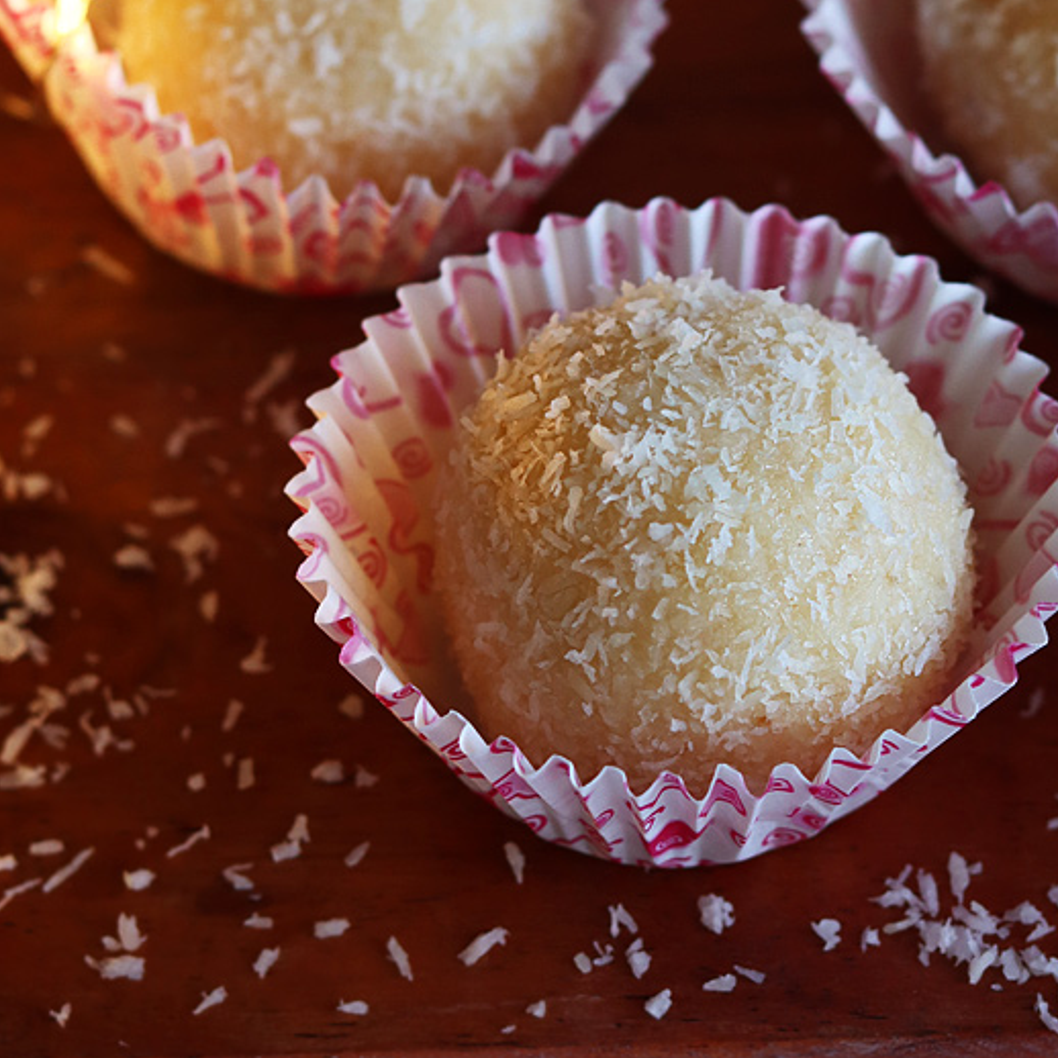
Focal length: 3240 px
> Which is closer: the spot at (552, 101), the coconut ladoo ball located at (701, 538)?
The coconut ladoo ball located at (701, 538) is the nearer one.
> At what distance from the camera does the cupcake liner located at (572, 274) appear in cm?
About 22.3 centimeters.
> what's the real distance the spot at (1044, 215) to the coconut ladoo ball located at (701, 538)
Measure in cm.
Close to 4.0 centimeters.
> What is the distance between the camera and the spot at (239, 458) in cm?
Its depth is about 23.2 centimeters.
